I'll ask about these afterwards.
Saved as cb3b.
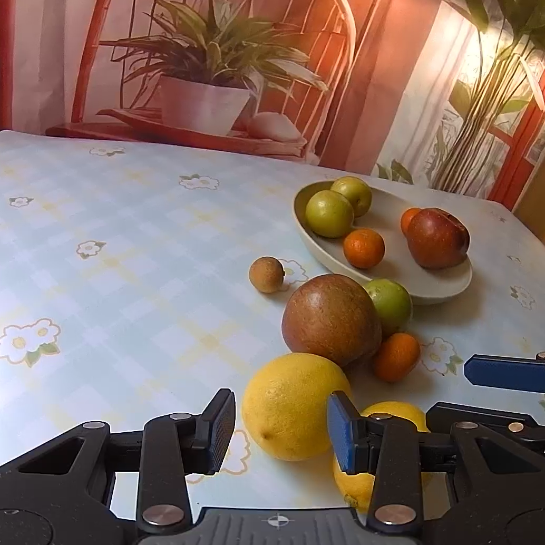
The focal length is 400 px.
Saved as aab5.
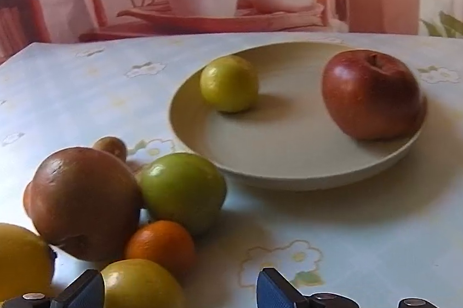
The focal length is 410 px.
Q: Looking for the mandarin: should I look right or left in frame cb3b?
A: Right
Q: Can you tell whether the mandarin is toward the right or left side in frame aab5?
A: Left
